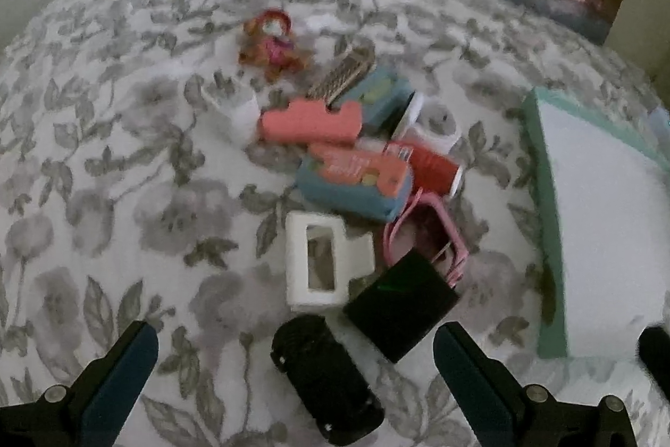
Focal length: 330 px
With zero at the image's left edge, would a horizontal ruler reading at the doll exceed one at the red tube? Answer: No
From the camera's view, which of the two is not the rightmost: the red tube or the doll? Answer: The doll
